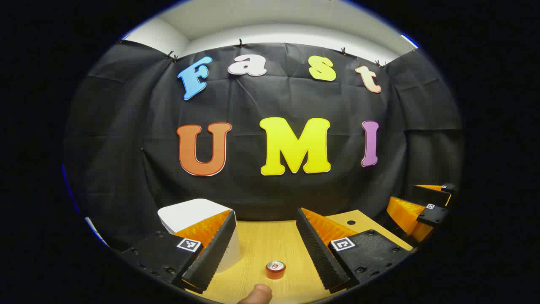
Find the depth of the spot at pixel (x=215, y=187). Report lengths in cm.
About 59.9 centimeters from the camera.
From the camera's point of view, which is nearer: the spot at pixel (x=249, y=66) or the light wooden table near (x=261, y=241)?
The light wooden table near (x=261, y=241) is in front.
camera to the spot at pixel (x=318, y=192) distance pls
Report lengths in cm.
That's 61.3 centimeters.
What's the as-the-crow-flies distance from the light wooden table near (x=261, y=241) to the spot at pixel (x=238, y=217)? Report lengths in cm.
Roughly 20.9 centimeters in a straight line.
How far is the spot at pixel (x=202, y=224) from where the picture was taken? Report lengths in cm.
Roughly 10.0 centimeters from the viewpoint.
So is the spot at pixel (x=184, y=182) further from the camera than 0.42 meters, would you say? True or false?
true
